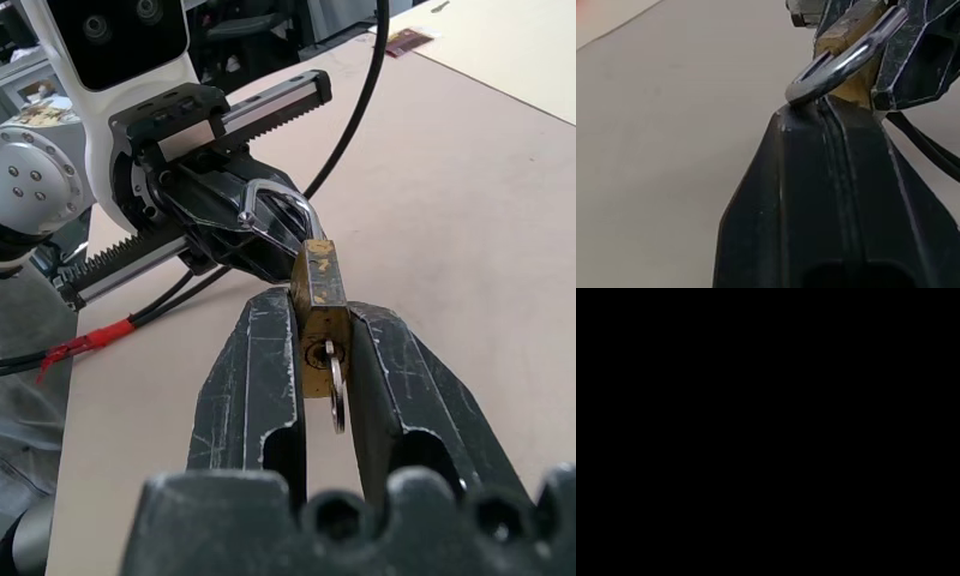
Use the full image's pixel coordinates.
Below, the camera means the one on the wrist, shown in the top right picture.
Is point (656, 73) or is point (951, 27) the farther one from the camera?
Point (656, 73).
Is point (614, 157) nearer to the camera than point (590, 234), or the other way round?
Point (590, 234).
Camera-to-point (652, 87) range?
355 millimeters.
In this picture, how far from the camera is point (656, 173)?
281 millimeters.
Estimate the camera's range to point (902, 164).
72 millimeters.
